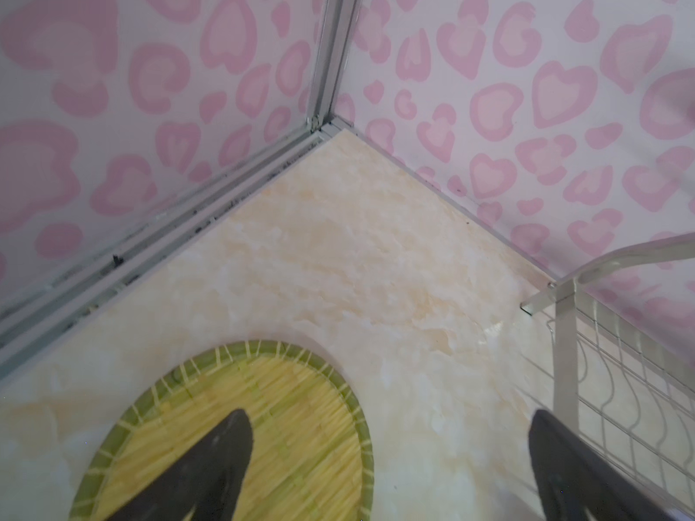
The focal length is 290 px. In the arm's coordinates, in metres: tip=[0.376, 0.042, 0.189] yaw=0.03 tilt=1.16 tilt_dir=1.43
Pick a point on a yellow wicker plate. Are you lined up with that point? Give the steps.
Yellow wicker plate: pixel (309, 478)
Where the gripper would land if lowered vertically: (300, 474)
Offset right in the image ≈ 0.007 m
Offset up in the image ≈ -0.002 m
Image right, in the arm's axes = (cos(yaw), sin(yaw)) = (cos(0.03), sin(0.03)) = (1.000, 0.030)
Image up, in the arm's axes = (-sin(yaw), cos(yaw)) = (-0.030, 1.000)
Move = offset right × image right + offset up × image up = 0.007 × (1.000, 0.030) + (-0.002) × (-0.030, 1.000) = (0.007, -0.002) m
Goal = tip + move = (0.376, 0.042) + (0.007, -0.002) = (0.383, 0.040) m
Length of the move = √(0.007² + (-0.002)²) = 0.007 m
Lined up (within 0.02 m)? 0.007 < 0.02, so yes
